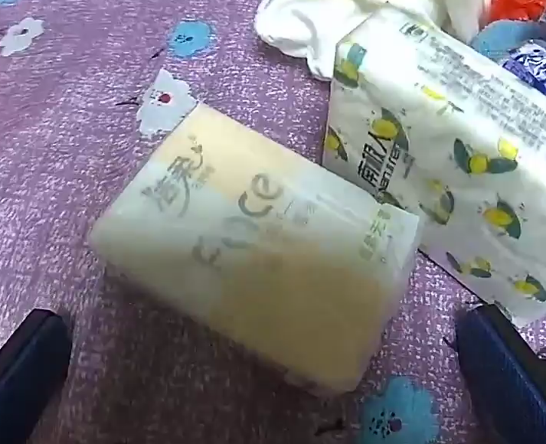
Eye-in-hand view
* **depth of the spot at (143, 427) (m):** 0.10
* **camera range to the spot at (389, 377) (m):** 0.11
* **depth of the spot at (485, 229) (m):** 0.10
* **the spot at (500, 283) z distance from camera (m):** 0.11
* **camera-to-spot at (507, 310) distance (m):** 0.11
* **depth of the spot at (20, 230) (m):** 0.12
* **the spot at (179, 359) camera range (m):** 0.11
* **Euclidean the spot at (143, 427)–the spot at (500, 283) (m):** 0.09
